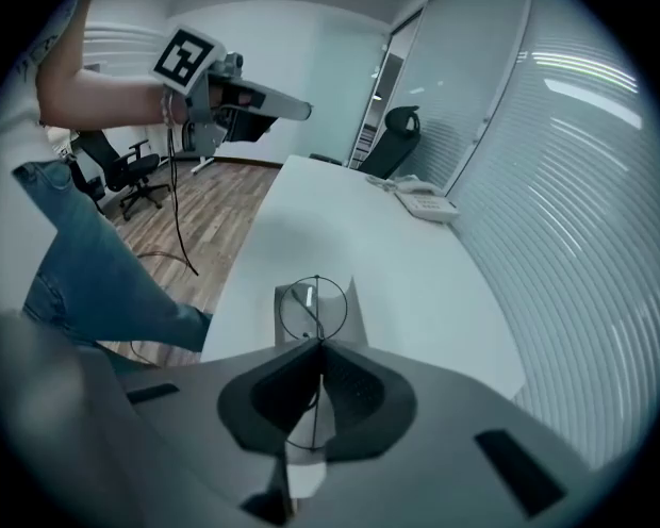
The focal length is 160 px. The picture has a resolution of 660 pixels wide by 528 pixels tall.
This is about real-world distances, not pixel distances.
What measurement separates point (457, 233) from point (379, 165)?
0.557m

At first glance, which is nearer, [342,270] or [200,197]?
[342,270]

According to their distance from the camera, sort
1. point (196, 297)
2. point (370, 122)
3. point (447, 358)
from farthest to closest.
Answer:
point (370, 122)
point (196, 297)
point (447, 358)

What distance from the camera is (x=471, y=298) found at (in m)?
0.283

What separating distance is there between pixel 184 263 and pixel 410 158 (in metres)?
1.678

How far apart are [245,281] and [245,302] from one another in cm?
2.9

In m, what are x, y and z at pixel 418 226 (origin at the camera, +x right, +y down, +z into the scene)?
(0.258, -0.110, 0.426)

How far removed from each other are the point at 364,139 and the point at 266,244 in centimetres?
276.0

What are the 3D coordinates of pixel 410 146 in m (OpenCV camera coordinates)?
(0.363, -0.531, 0.585)

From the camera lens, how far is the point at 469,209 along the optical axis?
45.2cm

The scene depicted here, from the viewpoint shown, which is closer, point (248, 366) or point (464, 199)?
point (248, 366)

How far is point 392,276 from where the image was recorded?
26.1 cm

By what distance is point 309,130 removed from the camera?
1825 millimetres

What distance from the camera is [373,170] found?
33.03 inches

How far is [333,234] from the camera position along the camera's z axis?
0.291 m

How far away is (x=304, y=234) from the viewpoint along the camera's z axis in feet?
0.886

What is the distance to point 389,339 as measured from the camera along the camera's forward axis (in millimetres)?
186
